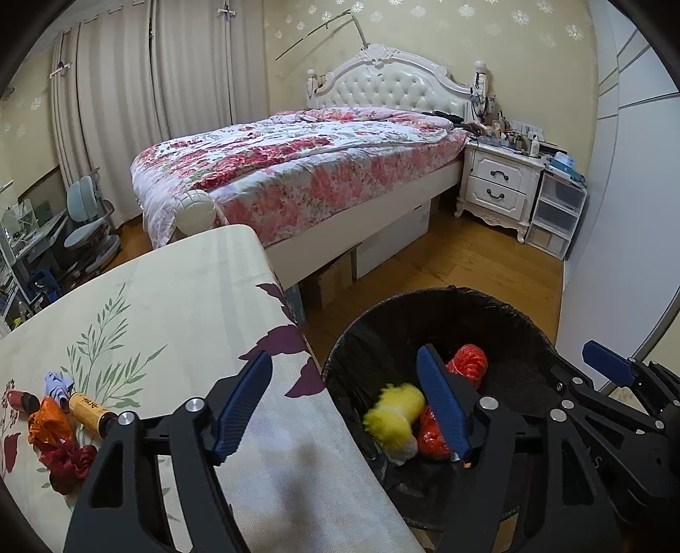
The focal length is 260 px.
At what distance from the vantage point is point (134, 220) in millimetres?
2053

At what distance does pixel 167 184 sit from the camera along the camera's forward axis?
1.739 ft

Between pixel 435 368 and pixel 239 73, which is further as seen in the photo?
pixel 239 73

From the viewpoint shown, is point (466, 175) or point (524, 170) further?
point (466, 175)

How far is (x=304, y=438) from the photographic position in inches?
5.10

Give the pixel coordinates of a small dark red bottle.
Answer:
[19, 400]

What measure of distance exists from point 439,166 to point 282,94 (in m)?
2.573

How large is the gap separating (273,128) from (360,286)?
0.943 meters

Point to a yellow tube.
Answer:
(92, 411)

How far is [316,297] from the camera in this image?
102.0cm

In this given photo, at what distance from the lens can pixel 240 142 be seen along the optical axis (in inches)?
36.58

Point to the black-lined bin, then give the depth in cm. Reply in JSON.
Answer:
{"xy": [467, 319], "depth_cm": 31.2}

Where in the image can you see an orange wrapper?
(49,419)

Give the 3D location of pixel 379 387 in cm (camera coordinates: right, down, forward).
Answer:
(4.3, 11.7, 28.4)

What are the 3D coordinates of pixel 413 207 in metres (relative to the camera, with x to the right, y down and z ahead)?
(0.356, -0.388, 1.218)

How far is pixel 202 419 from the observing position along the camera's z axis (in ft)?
0.213

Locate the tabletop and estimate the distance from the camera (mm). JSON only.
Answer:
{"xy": [170, 306], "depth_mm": 208}

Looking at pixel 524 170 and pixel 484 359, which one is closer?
pixel 484 359

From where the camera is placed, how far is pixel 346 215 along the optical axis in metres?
0.870

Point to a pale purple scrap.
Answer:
(58, 383)

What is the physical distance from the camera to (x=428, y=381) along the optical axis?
0.335 feet

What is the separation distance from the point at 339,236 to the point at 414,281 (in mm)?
476

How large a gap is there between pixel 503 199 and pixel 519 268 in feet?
1.542
